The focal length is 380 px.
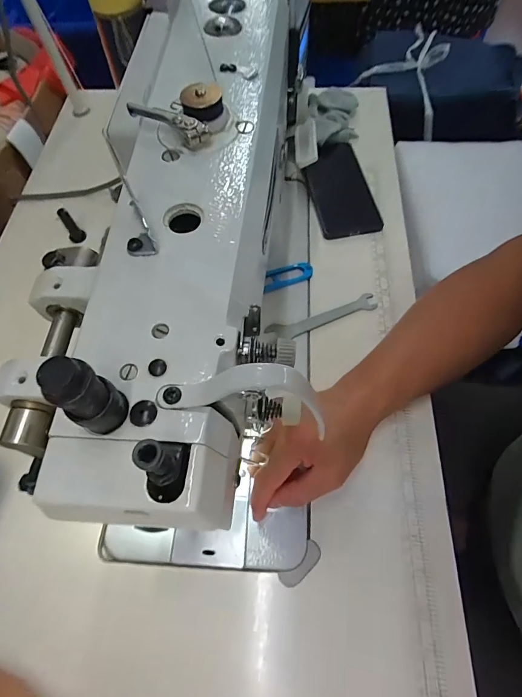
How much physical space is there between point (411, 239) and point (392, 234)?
550 millimetres

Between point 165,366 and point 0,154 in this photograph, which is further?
point 0,154

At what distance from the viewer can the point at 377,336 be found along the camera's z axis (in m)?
0.417

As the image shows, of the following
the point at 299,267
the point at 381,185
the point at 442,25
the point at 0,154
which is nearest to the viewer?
the point at 299,267

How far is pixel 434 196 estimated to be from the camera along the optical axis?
2.796 feet

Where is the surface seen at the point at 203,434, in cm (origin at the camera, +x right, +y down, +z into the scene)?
(-2.3, 3.5, 15.2)

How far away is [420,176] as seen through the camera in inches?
31.45

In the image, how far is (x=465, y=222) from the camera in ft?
3.027

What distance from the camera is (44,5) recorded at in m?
1.697

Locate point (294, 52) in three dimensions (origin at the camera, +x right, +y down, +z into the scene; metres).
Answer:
(0.034, -0.300, 0.382)

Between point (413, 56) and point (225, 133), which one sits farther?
point (413, 56)

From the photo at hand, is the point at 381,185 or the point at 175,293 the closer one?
the point at 175,293

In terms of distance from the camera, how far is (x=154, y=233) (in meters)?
0.195

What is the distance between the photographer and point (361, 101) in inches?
23.22

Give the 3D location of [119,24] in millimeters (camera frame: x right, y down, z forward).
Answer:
(-162, -372, 433)

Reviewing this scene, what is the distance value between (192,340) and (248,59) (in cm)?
22.3

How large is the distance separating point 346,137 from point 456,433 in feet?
1.533

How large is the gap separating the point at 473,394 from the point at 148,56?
1.924ft

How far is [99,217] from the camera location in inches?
20.60

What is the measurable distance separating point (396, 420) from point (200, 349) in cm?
26.4

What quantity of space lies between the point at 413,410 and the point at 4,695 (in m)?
0.392

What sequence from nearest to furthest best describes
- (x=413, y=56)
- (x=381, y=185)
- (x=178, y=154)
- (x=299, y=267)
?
(x=178, y=154)
(x=299, y=267)
(x=381, y=185)
(x=413, y=56)

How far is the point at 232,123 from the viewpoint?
0.236 meters
